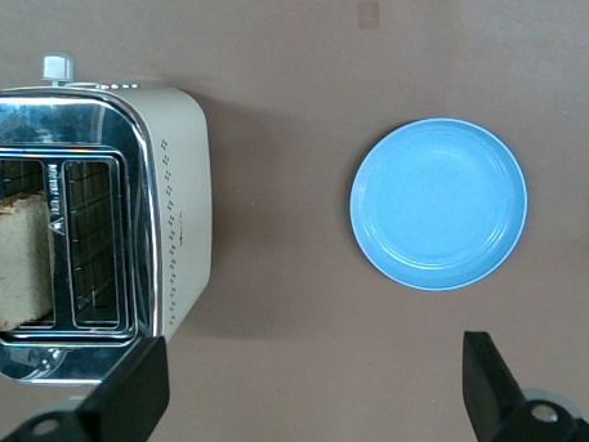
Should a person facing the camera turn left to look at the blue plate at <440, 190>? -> Yes.
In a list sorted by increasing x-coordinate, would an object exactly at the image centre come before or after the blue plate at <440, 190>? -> Before.
